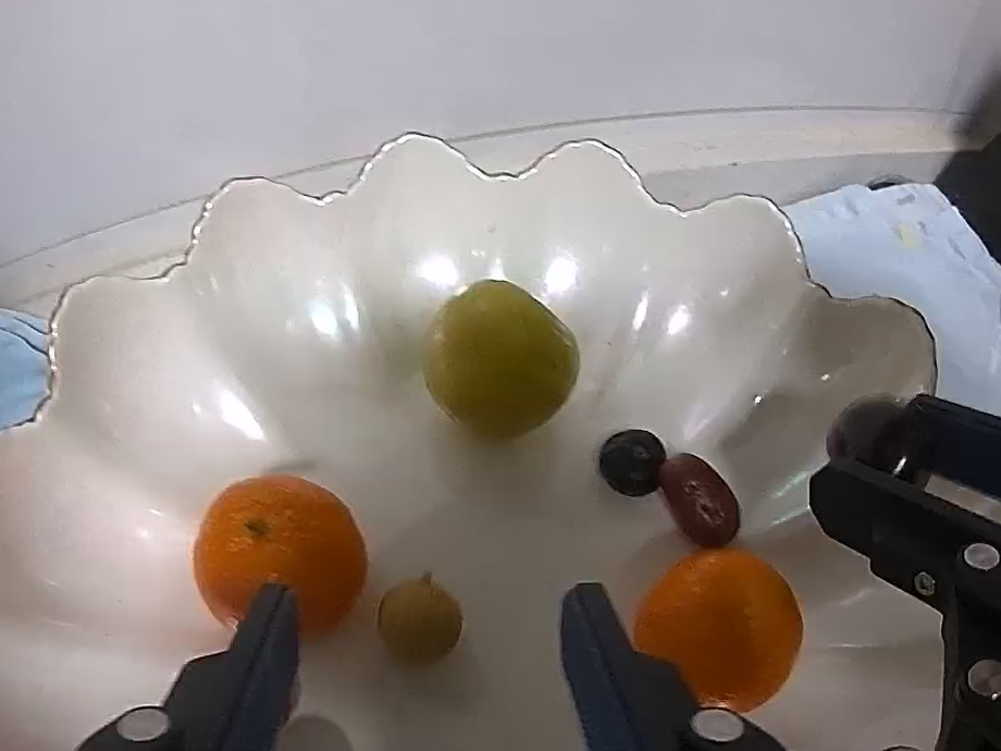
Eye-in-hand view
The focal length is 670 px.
the green fruit seen at x=501, y=364 breadth: 46mm.
the green fruit seen at x=501, y=364 distance to camera: 191mm.
